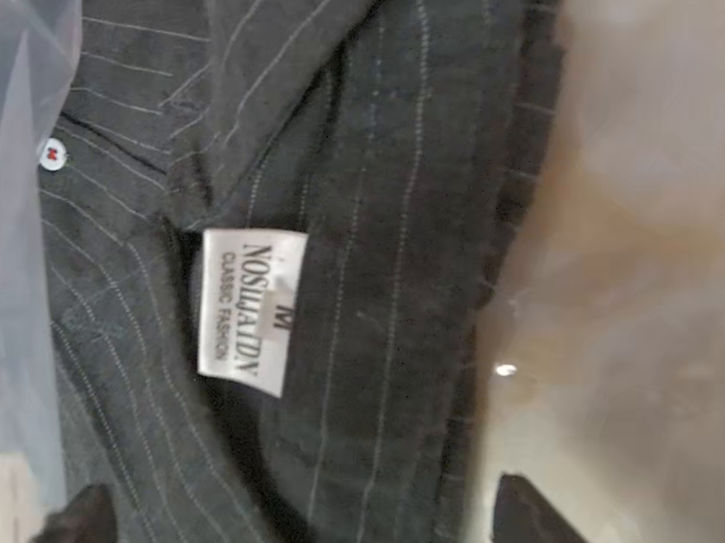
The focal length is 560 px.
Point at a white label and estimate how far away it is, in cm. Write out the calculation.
Location: (241, 311)
Opposite edges: (231, 380), (255, 230)
Apparent span = sqrt((255 - 231)**2 + (380 - 230)**2) = 152 px
Actual span ~ 3.7 cm
Depth = focal length * actual span / apparent span = 560 * 3.7 / 152 = 13.6 cm
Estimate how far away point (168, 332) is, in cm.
16.4
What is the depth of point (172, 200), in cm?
16.5
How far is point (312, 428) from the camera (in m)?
0.127
